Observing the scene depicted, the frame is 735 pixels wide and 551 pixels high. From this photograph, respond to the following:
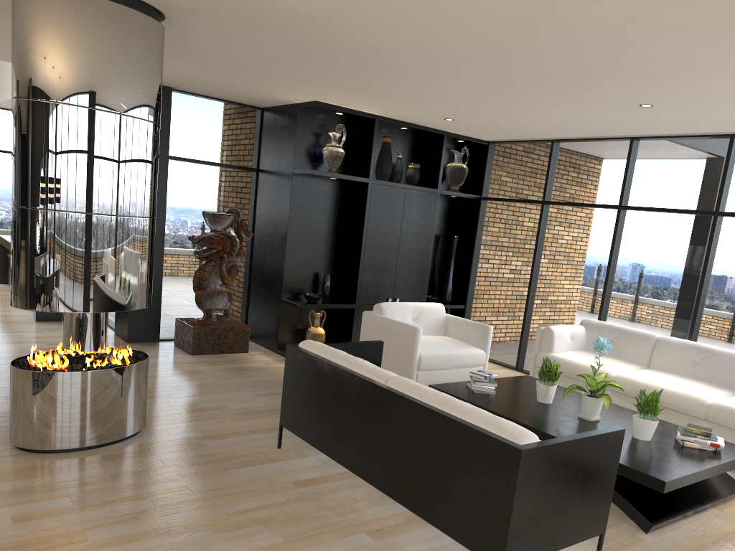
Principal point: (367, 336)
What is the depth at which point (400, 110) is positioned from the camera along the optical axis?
6.48 metres

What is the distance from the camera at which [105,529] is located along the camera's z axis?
10.3ft

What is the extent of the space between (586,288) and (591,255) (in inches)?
14.0

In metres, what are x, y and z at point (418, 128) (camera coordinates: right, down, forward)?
(0.58, -2.39, 7.28)

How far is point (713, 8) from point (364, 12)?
1707mm

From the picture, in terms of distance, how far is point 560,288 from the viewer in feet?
23.9

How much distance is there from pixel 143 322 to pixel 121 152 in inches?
137

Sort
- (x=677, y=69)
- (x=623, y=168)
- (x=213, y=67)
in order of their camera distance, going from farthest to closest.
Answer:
(x=623, y=168), (x=213, y=67), (x=677, y=69)

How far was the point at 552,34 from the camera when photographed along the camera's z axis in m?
3.46

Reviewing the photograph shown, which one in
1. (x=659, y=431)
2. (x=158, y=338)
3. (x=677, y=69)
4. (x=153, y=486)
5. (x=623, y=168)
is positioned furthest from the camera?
(x=158, y=338)

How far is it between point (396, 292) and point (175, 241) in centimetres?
261

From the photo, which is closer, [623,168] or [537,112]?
[537,112]

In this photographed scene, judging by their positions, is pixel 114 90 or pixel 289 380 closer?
pixel 114 90

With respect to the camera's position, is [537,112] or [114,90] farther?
[537,112]

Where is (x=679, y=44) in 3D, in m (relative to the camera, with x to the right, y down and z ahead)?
(1.67, -1.56, 3.39)

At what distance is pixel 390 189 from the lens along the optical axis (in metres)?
7.24

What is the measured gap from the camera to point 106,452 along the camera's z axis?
4.03 meters

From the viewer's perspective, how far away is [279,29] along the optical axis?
3988 mm

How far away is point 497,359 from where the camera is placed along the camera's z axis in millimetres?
8045

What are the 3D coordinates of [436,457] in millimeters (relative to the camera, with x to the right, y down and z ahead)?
(340, 601, 3140)

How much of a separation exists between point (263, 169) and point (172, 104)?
1.18m

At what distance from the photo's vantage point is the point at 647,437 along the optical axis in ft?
14.3

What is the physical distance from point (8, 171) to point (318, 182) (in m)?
6.96
